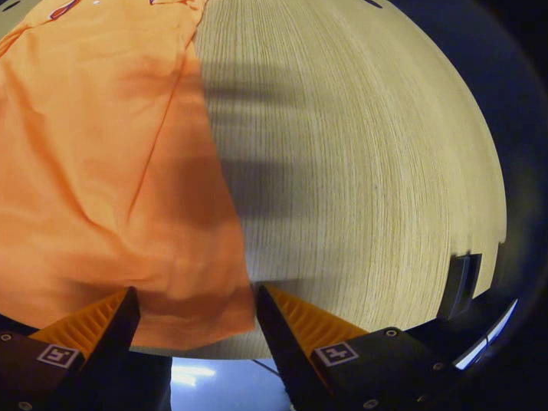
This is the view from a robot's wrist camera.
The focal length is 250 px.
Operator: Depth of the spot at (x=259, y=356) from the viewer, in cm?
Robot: 14.4 cm
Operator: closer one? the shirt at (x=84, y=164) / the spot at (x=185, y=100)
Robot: The shirt at (x=84, y=164)
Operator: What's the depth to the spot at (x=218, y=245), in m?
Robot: 0.138 m
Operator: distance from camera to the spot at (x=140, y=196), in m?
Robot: 0.128 m
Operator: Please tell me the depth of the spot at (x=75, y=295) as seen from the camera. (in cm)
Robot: 10.7 cm
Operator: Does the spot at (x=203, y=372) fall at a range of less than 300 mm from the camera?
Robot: Nope
